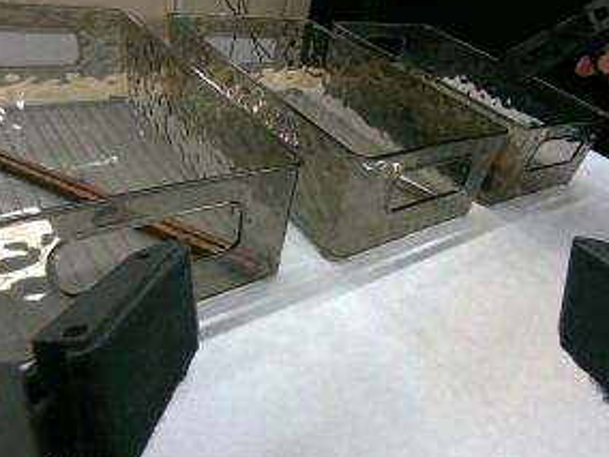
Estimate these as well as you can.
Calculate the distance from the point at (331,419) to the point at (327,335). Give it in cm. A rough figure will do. 5 cm
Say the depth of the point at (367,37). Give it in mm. 542 mm
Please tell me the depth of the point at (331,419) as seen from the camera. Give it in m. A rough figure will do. 0.21 m
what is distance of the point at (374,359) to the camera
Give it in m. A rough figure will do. 0.24 m
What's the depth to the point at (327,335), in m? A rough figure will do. 0.25 m
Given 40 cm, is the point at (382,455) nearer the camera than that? yes
